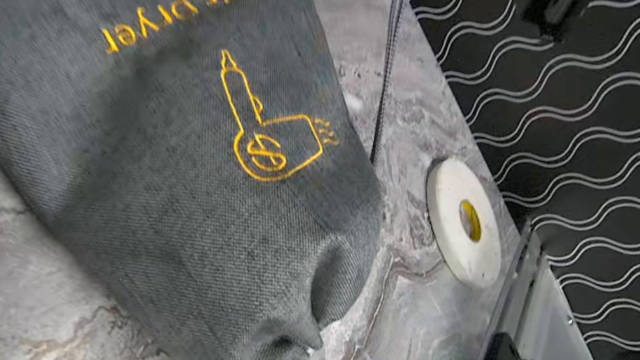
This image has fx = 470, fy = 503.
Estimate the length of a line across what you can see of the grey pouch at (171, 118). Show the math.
Actual span ≈ 17.5 cm
Opposite edges: (37, 212), (317, 18)
Apparent span = √((317 − 37)² + (212 − 18)²) = 341 px
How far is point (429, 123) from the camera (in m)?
0.480
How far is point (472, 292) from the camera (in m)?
0.451
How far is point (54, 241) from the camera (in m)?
0.203
